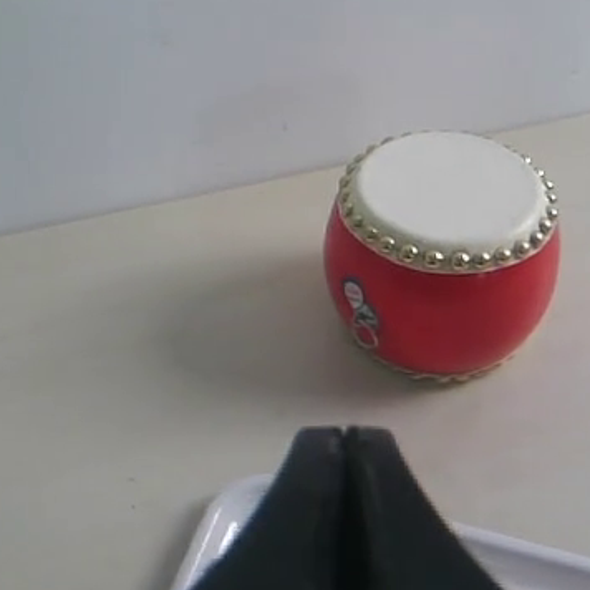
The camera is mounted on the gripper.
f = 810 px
| the red drum near (443, 232) - width | 129 mm |
| the red drum near (443, 232) distance from lens | 423 mm |
| distance between the red drum near (443, 232) and the white tray near (551, 575) | 176 mm |
| depth to the white tray near (551, 575) | 396 mm |
